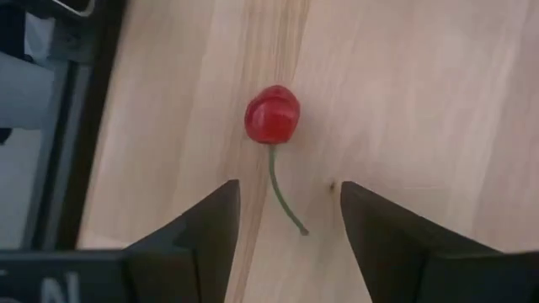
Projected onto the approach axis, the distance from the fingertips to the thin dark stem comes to 0.02 m.
